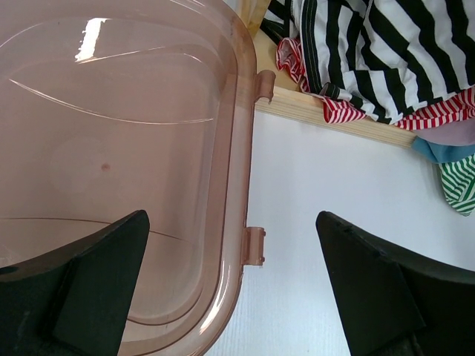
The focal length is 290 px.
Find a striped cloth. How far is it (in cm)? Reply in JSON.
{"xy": [457, 174], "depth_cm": 47.3}
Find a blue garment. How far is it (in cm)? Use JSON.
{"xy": [439, 153], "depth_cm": 45.3}
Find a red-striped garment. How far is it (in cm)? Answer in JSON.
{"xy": [459, 107], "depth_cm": 40.9}
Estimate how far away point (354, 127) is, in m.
0.459
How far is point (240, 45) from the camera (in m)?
0.350
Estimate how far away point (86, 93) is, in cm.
38.2
